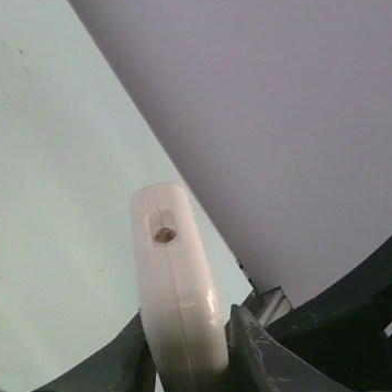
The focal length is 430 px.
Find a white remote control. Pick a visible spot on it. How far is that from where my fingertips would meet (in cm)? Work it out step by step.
Where the fingertips would meet: at (193, 304), depth ≈ 14.9 cm
White remote control: at (175, 263), depth ≈ 10.6 cm
Ahead = object depth − fingertip depth = 10.6 − 14.9 = -4.3 cm
Right of the fingertips ≈ -0.4 cm
Down from the fingertips ≈ -1.5 cm
Total distance = √(ahead² + right² + down²) = √((-4.3)² + (-0.4)² + (-1.5)²) = 4.6 cm
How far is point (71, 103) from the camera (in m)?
0.589
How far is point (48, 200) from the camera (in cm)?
48.8
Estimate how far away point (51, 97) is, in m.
0.564
